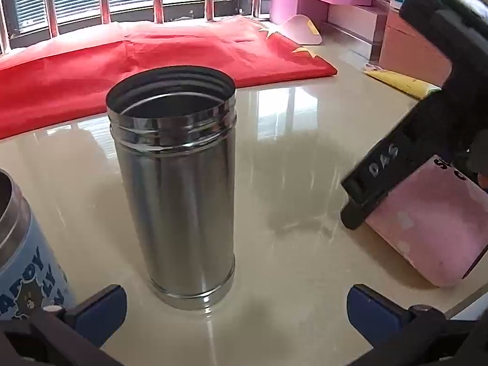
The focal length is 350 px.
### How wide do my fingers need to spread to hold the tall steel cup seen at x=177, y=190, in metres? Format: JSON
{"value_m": 0.058}

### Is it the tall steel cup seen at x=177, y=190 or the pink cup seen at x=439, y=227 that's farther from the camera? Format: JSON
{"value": "pink cup"}

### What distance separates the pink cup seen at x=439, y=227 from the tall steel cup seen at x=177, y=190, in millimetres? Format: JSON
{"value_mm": 175}

